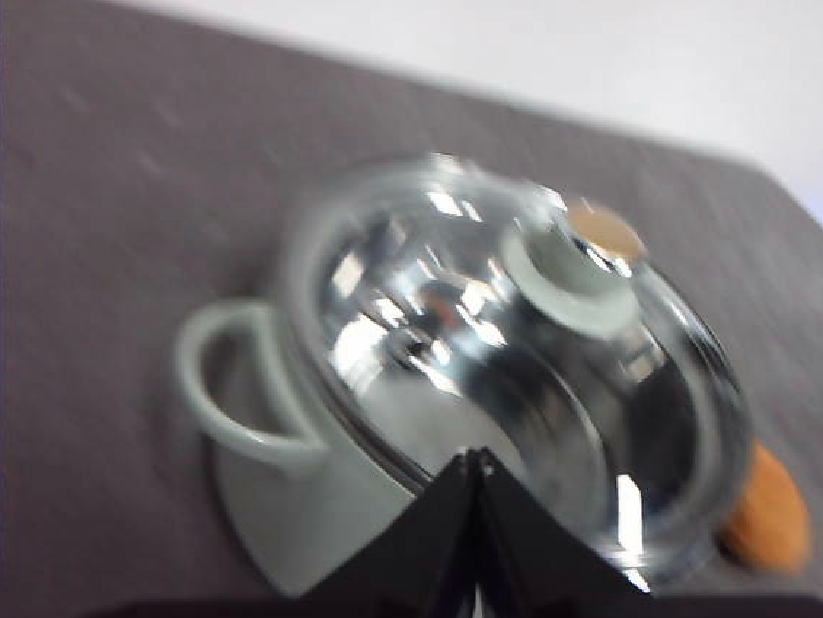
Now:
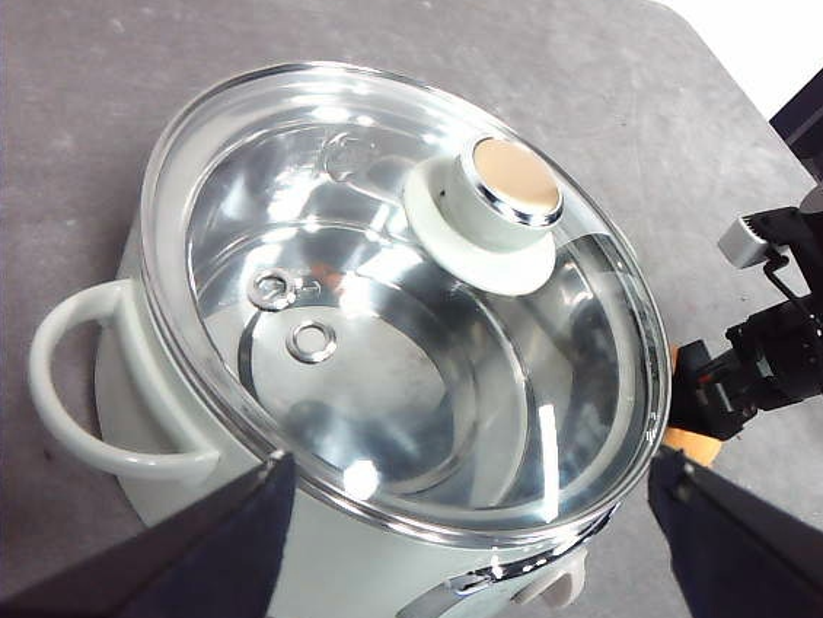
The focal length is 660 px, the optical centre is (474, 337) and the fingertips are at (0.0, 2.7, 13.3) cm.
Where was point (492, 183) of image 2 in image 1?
[584, 235]
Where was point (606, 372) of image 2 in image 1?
[678, 419]
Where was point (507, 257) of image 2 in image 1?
[591, 301]
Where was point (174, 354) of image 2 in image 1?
[298, 359]
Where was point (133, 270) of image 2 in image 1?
[268, 297]
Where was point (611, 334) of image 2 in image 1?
[682, 379]
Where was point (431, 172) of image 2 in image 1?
[528, 236]
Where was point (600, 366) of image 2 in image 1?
[672, 415]
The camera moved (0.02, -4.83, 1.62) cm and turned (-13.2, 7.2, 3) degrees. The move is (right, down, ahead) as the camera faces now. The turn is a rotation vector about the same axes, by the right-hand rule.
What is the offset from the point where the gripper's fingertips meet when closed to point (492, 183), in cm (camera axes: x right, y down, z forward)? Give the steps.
Match in image 1: (584, 235)
Lens distortion: small
With the camera's turn undone = (584, 235) rotated by (13.2, -7.2, -3) degrees = (494, 69)
Disparity in y = 69 - 183 = -114 px
Pixels from centre = 69 - 337 = -268 px
Depth = (focal length × move down - pixels from centre × move ahead) / disparity = (660 × (-4.83) - (-268) × 1.62) / (-114) = (-3187.8 - (-434.16)) / (-114) = -2753.64 / (-114) = 24.2 cm
Right of the camera = (x - centre x) × depth / focal length = (492 - 474) × 24.2 / 660 = 0.7 cm
Down from the camera = (y - centre y) × depth / focal length = (183 - 337) × 24.2 / 660 = -5.6 cm
From the fingertips = (right, down, depth) - fingertips = (0.7, -5.6, 24.2) - (0.0, 2.7, 13.3) = (0.7, -8.3, 10.9) cm
Between the fingers? no
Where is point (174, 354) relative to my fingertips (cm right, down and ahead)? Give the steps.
Match in image 1: (298, 359)
Lens distortion: small
With the camera's turn undone = (298, 359) rotated by (13.2, -7.2, -3) degrees = (199, 215)
Disparity in y = 215 - 354 = -139 px
Pixels from centre = 215 - 337 = -122 px
Depth = (focal length × move down - pixels from centre × move ahead) / disparity = (660 × (-4.83) - (-122) × 1.62) / (-139) = (-3187.8 - (-197.64)) / (-139) = -2990.16 / (-139) = 21.5 cm
Right of the camera = (x - centre x) × depth / focal length = (174 - 474) × 21.5 / 660 = -9.8 cm
Down from the camera = (y - centre y) × depth / focal length = (354 - 337) × 21.5 / 660 = 0.6 cm
From the fingertips = (right, down, depth) - fingertips = (-9.8, 0.6, 21.5) - (0.0, 2.7, 13.3) = (-9.8, -2.1, 8.2) cm
Between the fingers? no
